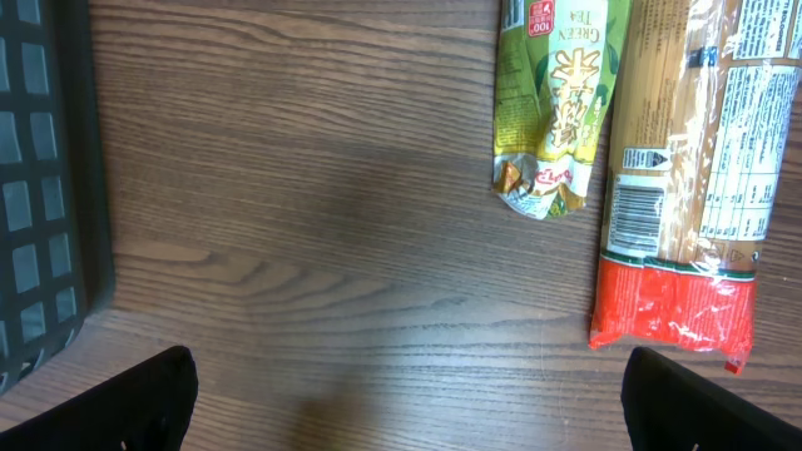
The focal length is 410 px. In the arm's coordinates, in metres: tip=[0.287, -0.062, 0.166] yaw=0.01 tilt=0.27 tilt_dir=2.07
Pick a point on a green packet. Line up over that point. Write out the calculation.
Green packet: at (560, 43)
Where the gripper would land: (436, 220)
Offset right in the image ≈ 0.057 m
Offset up in the image ≈ 0.097 m
Image right, in the arm's axes = (cos(yaw), sin(yaw)) = (cos(0.01), sin(0.01)) = (1.000, 0.010)
Image up, in the arm's axes = (-sin(yaw), cos(yaw)) = (-0.010, 1.000)
Move = offset right · image right + offset up · image up = 0.057 · (1.000, 0.010) + 0.097 · (-0.010, 1.000) = (0.056, 0.098) m
New position = tip + move = (0.287, -0.062) + (0.056, 0.098) = (0.343, 0.036) m
Distance to move = √(0.056² + 0.098²) = 0.113 m
Lined up before the move (within 0.02 m)? 0.113 ≥ 0.02, so no
